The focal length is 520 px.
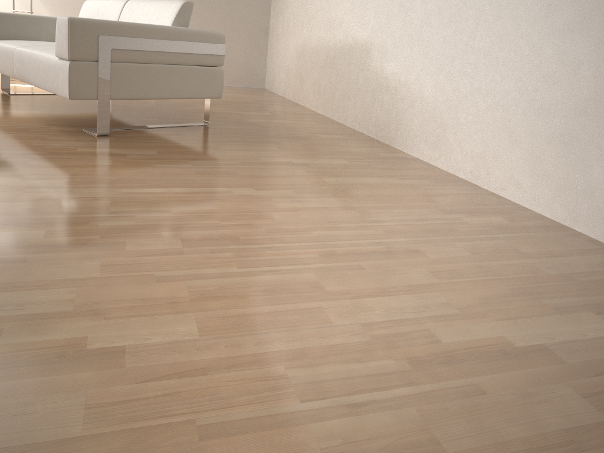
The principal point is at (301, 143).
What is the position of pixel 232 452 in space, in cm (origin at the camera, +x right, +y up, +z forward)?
(-10, -42, 71)

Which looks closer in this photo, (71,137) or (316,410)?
(316,410)

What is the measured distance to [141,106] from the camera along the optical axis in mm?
3732

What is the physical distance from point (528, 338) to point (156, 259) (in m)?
0.86

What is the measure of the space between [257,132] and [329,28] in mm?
1353

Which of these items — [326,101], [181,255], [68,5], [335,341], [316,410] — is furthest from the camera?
[68,5]

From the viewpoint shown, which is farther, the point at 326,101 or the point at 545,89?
the point at 326,101

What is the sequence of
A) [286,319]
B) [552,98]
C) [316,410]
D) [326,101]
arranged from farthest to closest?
[326,101]
[552,98]
[286,319]
[316,410]

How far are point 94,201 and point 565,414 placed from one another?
1.39m

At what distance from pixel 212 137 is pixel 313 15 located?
1978 mm

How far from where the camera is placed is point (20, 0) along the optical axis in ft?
16.3

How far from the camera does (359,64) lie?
139 inches

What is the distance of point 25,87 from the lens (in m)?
4.17

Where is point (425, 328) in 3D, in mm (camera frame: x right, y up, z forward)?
(257, -384, 1073)

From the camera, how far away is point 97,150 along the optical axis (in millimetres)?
2321

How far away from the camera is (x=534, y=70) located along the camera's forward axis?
2010 millimetres

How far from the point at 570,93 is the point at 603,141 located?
220mm

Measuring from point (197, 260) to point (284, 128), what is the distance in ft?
6.90

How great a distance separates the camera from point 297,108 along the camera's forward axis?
4.39 m

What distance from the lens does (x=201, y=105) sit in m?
4.04

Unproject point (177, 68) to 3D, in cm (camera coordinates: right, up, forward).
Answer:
(-69, 41, 284)

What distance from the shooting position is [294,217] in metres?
1.68

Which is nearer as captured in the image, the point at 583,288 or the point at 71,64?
the point at 583,288
